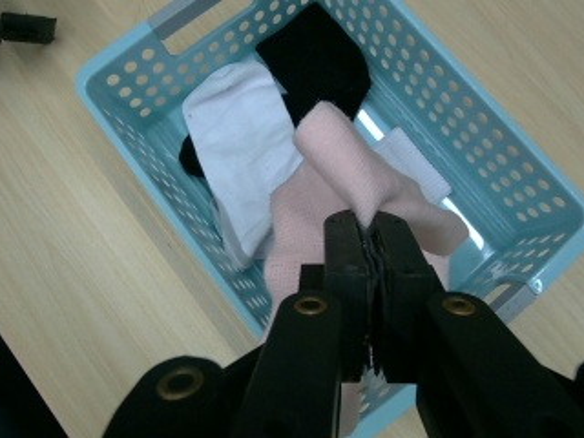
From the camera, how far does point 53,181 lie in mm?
352

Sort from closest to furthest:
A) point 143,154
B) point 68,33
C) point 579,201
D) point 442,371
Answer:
1. point 442,371
2. point 579,201
3. point 143,154
4. point 68,33

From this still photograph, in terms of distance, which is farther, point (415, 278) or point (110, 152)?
point (110, 152)

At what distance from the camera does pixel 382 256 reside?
85 millimetres

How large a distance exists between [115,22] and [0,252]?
0.222m

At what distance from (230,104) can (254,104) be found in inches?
0.84

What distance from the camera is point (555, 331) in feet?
0.966

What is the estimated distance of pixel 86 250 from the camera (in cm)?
33.9

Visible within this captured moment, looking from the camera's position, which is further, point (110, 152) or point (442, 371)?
point (110, 152)

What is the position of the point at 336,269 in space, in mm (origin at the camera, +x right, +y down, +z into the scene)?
(9, 10, 79)

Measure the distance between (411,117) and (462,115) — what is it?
0.061m

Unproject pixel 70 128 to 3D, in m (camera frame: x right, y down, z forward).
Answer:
(-0.190, -0.078, 0.359)

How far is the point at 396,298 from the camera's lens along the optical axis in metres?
0.075

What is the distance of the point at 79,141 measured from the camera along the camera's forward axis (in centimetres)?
35.6

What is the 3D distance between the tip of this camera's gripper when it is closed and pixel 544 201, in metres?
0.214

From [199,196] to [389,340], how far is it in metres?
0.279

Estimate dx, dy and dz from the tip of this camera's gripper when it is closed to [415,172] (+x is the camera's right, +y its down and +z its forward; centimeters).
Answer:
(8.3, -4.5, 20.8)

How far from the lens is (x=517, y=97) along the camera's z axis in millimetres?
330

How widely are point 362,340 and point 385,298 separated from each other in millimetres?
10

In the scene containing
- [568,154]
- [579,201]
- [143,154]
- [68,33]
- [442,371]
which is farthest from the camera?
[68,33]

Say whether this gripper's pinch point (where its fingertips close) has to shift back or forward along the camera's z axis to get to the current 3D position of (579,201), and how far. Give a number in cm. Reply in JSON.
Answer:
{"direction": "forward", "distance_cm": 11.9}

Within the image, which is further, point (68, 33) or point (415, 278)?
point (68, 33)

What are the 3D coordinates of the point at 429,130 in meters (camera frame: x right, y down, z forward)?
(0.117, -0.075, 0.325)

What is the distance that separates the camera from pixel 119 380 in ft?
1.046

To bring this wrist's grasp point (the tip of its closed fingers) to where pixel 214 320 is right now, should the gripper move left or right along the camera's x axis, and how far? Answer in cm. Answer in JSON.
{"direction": "left", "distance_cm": 7.9}

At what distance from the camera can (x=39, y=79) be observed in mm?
370

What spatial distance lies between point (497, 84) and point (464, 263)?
0.162 m
